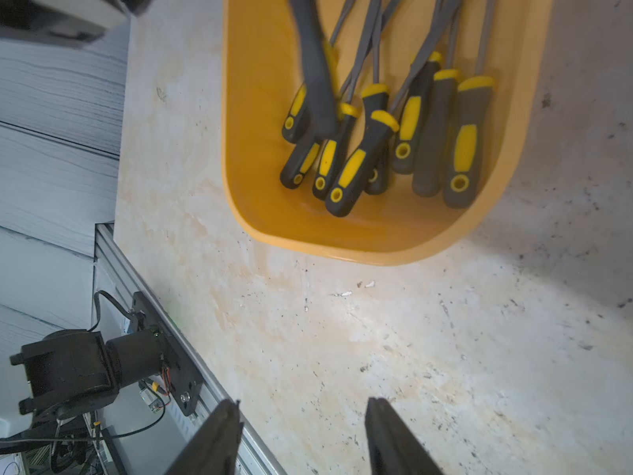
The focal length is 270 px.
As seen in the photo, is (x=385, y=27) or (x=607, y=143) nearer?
(x=607, y=143)

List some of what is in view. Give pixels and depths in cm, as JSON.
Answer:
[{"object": "handles", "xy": [464, 139], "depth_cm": 14.5}]

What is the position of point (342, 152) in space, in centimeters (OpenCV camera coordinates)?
(1.8, -5.6, 19.3)

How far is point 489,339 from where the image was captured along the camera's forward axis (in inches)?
6.14

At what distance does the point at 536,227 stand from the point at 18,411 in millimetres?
445

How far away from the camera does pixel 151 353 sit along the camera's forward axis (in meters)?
0.359

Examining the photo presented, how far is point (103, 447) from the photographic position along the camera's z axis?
58.8cm

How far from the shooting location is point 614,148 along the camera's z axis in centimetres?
12.6

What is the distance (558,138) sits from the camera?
0.136 m

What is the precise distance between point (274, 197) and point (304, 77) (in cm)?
8.4

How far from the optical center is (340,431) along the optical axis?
0.220 metres

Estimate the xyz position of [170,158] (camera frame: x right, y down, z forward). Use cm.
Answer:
(-20.1, -10.1, 35.9)

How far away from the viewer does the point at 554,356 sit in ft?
0.461

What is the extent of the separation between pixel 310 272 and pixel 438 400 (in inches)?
4.83

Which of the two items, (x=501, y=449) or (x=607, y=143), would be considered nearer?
(x=607, y=143)

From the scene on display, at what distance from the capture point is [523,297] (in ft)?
0.481

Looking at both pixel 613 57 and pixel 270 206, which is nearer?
pixel 613 57

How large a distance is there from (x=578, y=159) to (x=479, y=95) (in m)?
0.053
